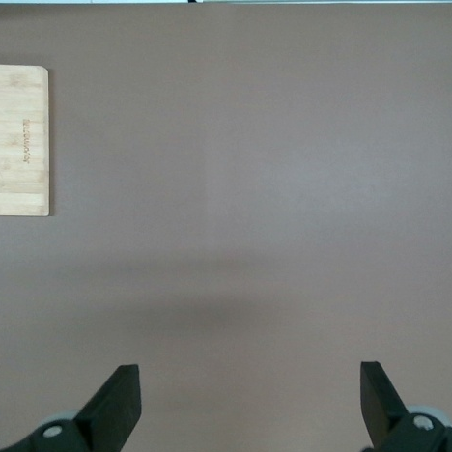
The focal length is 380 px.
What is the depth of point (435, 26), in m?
0.604
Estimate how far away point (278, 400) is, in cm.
63.7
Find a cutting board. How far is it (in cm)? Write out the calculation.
Position in the image: (6, 97)
Edge pixels: (6, 66), (6, 214)
Size in the image = 214 − 66 = 148 px
Actual size ≈ 23.6 cm
Depth = focal length × actual size / size in the image = 380 × 23.6 / 148 = 60.6 cm
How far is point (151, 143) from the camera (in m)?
0.610
